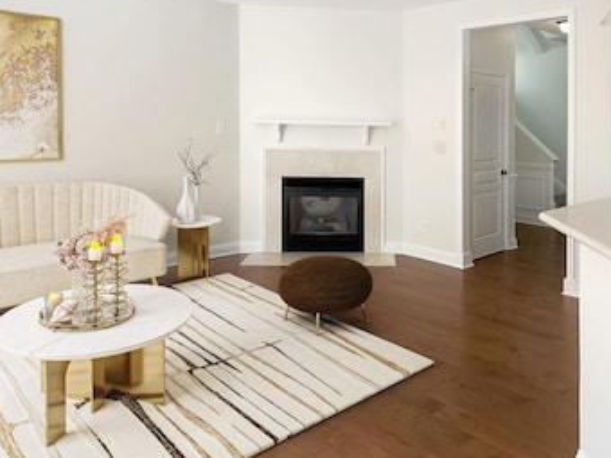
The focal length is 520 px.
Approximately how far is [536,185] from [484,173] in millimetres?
2105

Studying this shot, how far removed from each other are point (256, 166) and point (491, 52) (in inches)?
113

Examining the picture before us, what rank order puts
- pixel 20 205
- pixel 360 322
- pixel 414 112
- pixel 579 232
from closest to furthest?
pixel 579 232 → pixel 360 322 → pixel 20 205 → pixel 414 112

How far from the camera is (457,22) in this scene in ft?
16.3

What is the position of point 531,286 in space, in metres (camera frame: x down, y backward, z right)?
(0.51, -4.40, 2.01)

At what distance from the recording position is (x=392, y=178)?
18.8 feet

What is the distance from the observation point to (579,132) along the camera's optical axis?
4064 mm

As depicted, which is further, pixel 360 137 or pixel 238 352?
pixel 360 137

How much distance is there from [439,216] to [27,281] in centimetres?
362

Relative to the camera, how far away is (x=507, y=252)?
223 inches

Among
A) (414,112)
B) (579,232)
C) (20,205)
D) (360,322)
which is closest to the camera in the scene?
(579,232)

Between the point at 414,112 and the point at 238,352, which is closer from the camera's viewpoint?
the point at 238,352

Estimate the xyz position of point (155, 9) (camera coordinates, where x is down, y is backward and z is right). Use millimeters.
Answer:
(-2100, -5163, -1389)

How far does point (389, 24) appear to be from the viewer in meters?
5.53

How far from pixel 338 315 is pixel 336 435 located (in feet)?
5.06

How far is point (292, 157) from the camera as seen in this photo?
5.78 metres

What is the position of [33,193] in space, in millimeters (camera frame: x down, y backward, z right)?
(-308, -4641, -2159)

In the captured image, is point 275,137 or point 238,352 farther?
point 275,137

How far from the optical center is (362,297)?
358cm

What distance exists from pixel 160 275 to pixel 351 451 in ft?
9.37

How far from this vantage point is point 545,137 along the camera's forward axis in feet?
26.4

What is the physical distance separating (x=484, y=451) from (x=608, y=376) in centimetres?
71

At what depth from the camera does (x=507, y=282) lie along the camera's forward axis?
455 centimetres
